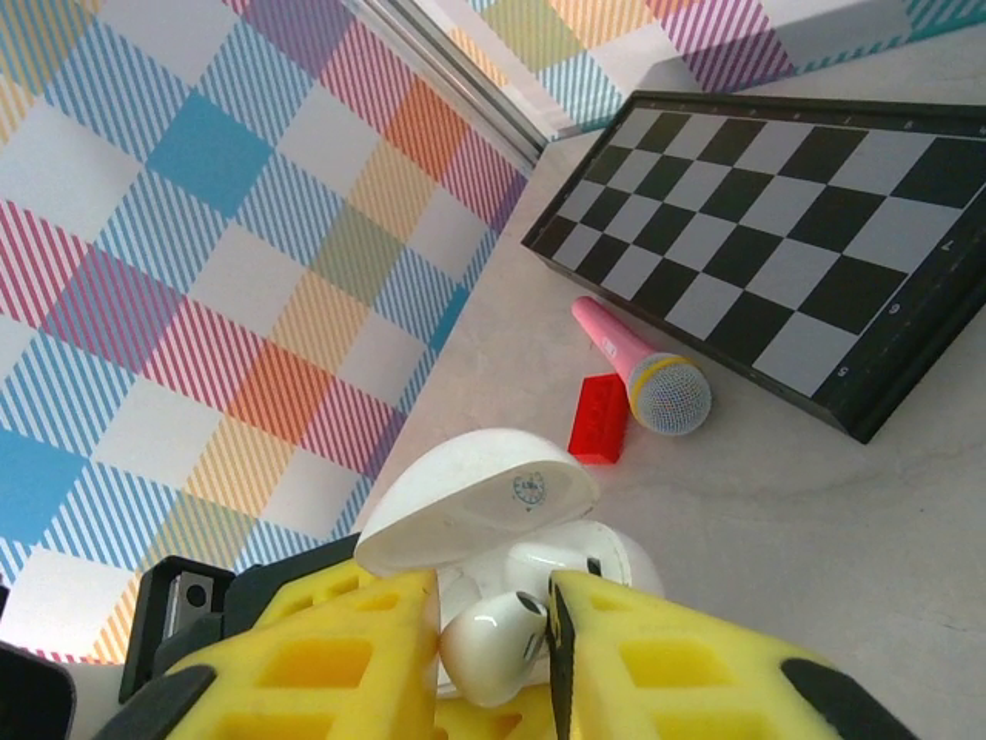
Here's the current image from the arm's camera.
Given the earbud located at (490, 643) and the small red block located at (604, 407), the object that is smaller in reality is the earbud.
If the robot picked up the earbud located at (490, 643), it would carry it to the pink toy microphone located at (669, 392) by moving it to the right in the frame.
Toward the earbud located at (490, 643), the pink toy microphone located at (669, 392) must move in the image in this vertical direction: down.
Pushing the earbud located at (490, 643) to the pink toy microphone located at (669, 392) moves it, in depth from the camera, farther
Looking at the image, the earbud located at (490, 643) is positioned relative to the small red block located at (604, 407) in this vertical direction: down.
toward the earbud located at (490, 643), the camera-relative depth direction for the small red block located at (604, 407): closer
